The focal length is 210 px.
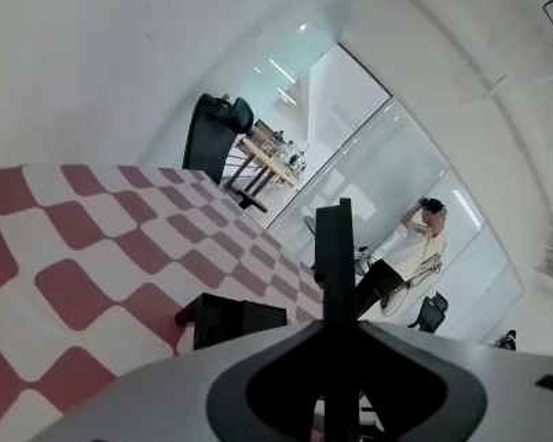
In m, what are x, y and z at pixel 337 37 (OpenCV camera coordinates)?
(0.503, -1.921, 1.695)

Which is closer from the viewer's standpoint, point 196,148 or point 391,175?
point 196,148

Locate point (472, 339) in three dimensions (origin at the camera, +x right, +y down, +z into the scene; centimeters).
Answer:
(317.0, 212.6, 223.0)

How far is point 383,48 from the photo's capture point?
1.678 metres

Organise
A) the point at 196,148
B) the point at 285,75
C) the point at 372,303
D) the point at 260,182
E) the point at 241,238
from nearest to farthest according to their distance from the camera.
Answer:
the point at 241,238, the point at 196,148, the point at 372,303, the point at 285,75, the point at 260,182

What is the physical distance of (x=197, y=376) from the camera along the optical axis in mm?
63

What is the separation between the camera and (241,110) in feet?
3.495

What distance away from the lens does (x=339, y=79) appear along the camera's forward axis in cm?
216.5

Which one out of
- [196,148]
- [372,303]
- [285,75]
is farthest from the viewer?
[285,75]

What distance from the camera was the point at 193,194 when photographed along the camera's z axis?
0.600 m

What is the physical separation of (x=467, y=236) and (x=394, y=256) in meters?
1.534

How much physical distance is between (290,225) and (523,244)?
11.640 ft

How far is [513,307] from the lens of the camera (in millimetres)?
1954

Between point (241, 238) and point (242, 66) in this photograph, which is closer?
point (241, 238)

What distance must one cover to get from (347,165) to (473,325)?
3339 millimetres

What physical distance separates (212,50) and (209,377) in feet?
4.594

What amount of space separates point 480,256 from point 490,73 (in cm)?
242.2

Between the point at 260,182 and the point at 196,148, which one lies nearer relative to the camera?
the point at 196,148

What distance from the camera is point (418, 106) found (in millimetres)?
1760

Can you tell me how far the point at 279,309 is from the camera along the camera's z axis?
274mm

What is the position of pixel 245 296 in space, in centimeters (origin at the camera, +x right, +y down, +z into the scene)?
(-6.5, 14.8, 41.3)

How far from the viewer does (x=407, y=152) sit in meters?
1.947

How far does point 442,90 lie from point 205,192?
104.53 inches
